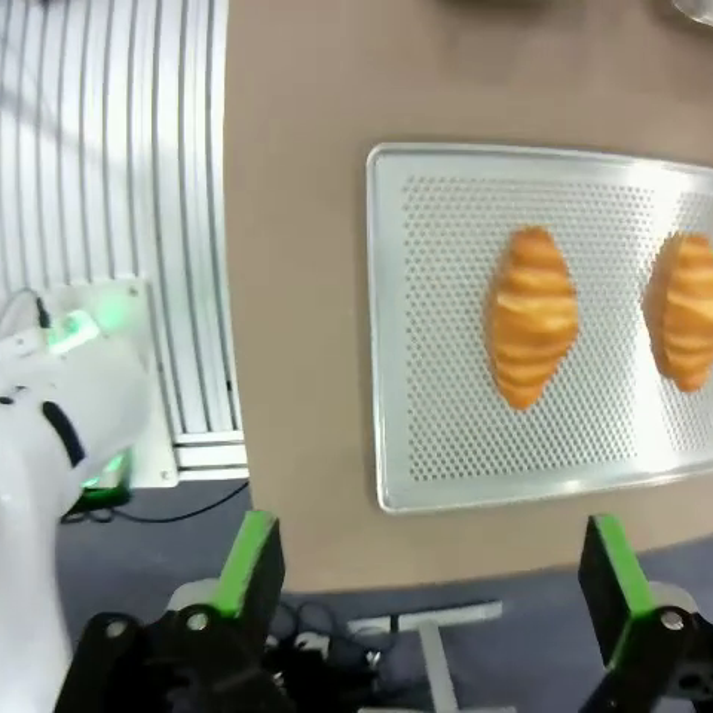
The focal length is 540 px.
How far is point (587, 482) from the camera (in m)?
0.50
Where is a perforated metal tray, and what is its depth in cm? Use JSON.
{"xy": [611, 424], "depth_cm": 48.9}
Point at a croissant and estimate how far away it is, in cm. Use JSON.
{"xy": [532, 300], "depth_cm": 39.7}
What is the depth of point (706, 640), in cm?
8.4
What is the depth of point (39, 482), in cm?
30.5
